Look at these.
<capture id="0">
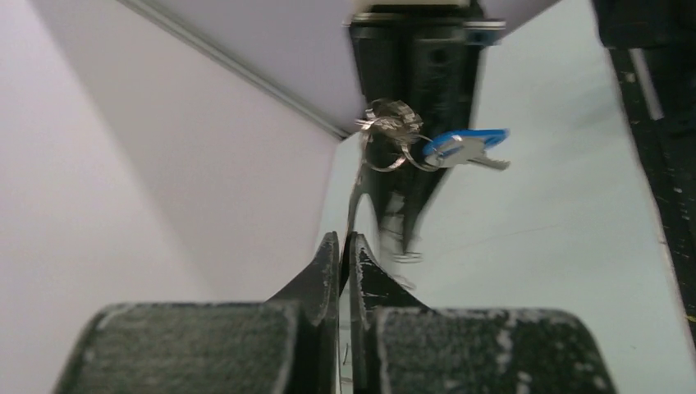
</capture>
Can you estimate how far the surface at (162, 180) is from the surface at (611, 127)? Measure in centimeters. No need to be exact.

81

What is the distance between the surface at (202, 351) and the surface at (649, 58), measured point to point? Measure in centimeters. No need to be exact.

58

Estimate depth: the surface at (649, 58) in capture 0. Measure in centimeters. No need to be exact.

43

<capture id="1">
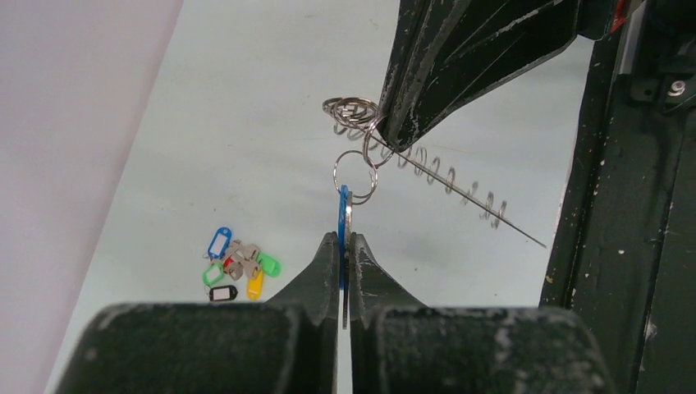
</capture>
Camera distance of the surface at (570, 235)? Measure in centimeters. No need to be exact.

36

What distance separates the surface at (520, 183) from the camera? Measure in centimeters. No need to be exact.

39

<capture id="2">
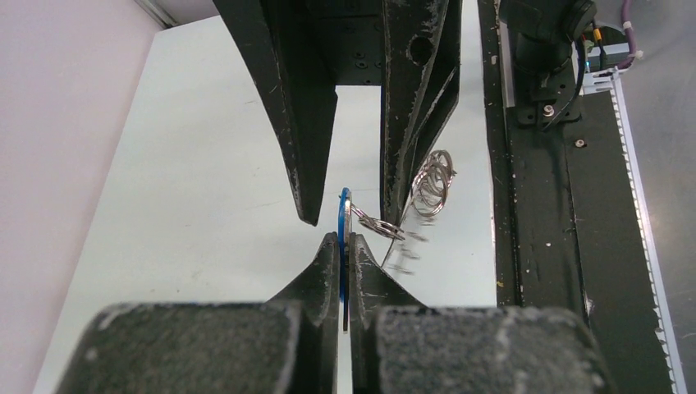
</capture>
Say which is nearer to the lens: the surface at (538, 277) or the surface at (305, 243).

surface at (538, 277)

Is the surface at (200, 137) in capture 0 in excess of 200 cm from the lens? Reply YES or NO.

NO

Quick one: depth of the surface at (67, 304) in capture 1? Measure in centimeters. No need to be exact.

62

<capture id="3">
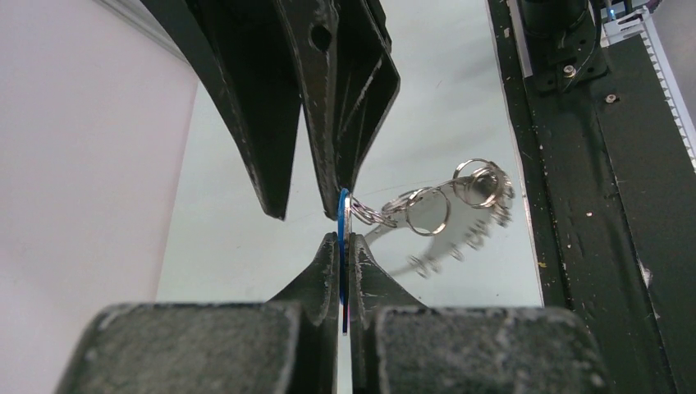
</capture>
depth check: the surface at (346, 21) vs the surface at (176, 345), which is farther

surface at (346, 21)

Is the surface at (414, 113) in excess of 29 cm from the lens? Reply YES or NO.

YES

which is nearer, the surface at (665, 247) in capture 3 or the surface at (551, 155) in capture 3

surface at (665, 247) in capture 3

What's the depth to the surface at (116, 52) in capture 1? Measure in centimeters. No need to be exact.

61

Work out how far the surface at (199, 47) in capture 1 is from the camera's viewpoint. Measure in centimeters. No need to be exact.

64

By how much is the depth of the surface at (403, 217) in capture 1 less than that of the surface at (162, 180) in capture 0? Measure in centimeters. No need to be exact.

32

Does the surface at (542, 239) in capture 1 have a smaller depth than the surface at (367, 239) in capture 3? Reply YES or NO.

YES

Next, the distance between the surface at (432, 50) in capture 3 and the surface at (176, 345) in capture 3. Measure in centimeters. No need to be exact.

57

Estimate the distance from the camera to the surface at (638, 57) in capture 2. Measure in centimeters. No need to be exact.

43

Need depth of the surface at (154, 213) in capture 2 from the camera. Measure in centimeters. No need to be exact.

61

